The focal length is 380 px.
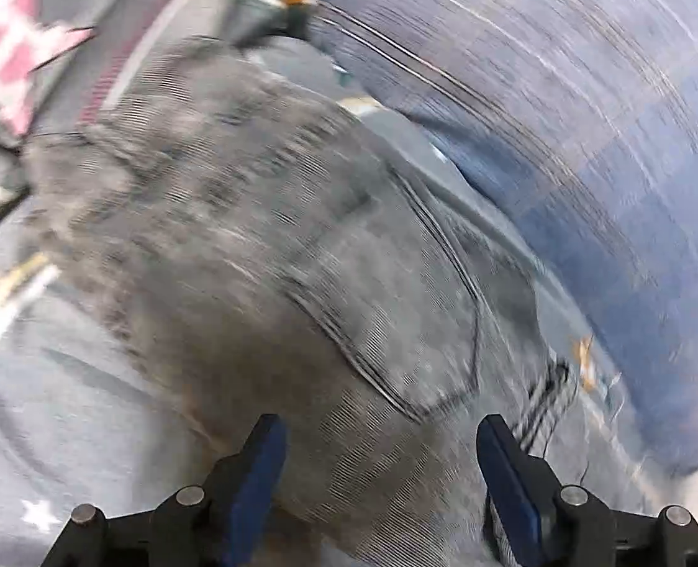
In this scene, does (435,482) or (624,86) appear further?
(624,86)

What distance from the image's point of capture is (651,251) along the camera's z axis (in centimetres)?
34.6

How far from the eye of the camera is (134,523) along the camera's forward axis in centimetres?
6.2

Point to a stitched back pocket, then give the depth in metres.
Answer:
[412, 331], 0.219 metres

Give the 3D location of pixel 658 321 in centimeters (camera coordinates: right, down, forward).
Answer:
(40.3, 3.9, 37.9)

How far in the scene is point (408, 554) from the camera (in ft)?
0.509

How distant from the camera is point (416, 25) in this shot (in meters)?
0.315

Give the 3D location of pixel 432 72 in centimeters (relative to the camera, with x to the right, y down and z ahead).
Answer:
(8.0, -21.6, 34.0)

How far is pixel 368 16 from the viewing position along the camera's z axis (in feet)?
1.066

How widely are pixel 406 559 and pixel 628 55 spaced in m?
0.463

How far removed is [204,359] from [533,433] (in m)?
0.233

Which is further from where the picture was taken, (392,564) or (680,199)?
(680,199)

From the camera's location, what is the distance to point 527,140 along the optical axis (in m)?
0.344

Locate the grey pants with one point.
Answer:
[269,244]

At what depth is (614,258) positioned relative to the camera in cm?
36.9

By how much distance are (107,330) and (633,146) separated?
18.45 inches

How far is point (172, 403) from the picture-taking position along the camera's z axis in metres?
0.166

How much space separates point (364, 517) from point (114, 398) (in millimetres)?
132

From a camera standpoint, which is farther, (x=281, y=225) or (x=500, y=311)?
(x=500, y=311)
